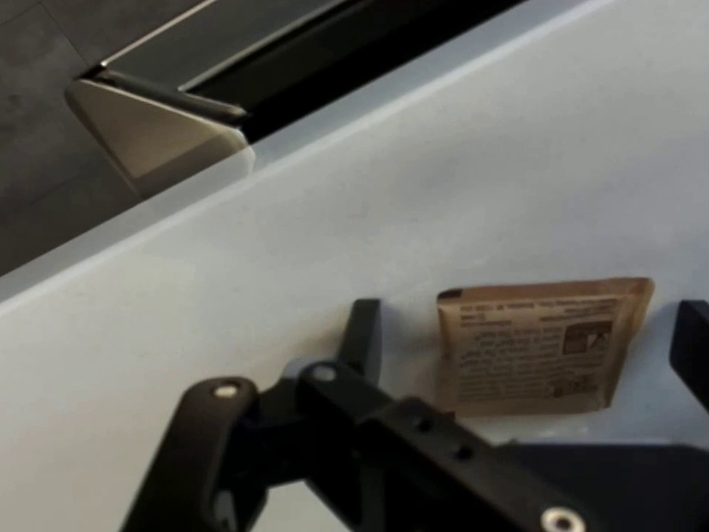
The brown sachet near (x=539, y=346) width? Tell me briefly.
Close to 5.3 centimetres.
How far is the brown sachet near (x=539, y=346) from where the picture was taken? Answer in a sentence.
The brown sachet near (x=539, y=346) sits about 15.3 centimetres away.
